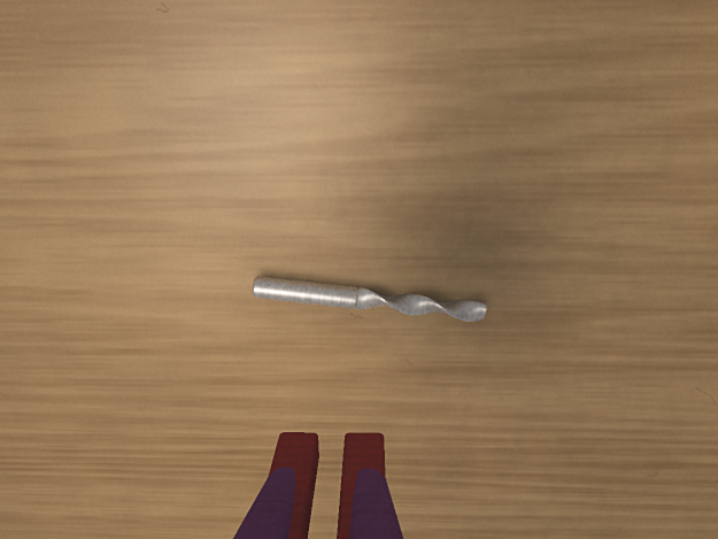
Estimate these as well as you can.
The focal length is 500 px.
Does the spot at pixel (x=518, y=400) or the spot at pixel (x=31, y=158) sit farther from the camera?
the spot at pixel (x=518, y=400)
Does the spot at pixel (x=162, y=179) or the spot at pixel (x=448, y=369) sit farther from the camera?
the spot at pixel (x=448, y=369)
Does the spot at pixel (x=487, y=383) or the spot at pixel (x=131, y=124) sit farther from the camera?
the spot at pixel (x=487, y=383)
